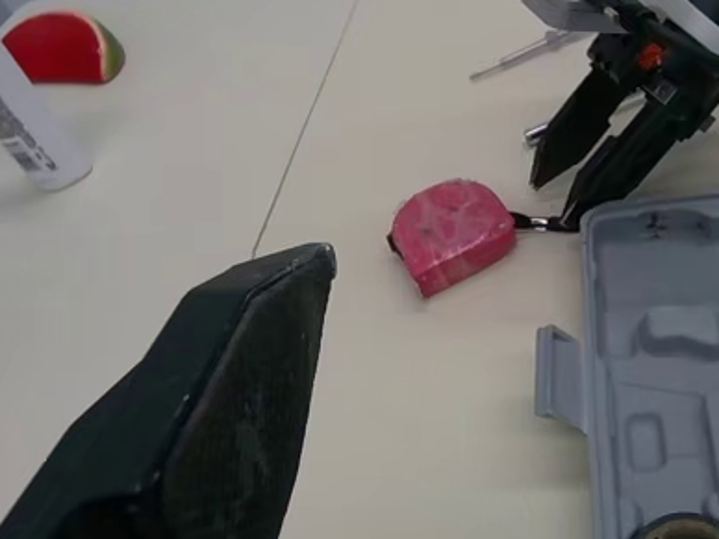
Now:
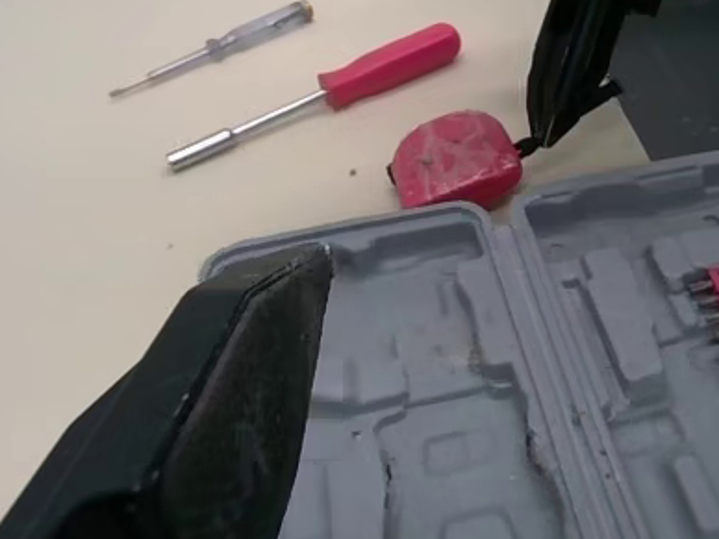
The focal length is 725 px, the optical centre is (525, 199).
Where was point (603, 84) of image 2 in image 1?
moved
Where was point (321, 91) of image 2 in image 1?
hidden
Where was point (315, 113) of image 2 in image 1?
hidden
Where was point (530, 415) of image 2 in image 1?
out of view
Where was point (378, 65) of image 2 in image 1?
hidden
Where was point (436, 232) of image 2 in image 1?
out of view
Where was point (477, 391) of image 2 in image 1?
out of view
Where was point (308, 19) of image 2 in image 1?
hidden
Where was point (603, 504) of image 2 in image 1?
out of view
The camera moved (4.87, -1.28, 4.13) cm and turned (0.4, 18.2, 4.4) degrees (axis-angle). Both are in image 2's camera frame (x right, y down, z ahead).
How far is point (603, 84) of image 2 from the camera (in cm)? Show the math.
Same point in image 1: it moved, so can't triangulate
Depth: about 34.0 cm
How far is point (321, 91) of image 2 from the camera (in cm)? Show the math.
Same point in image 1: hidden, so can't triangulate
Depth: about 38.7 cm
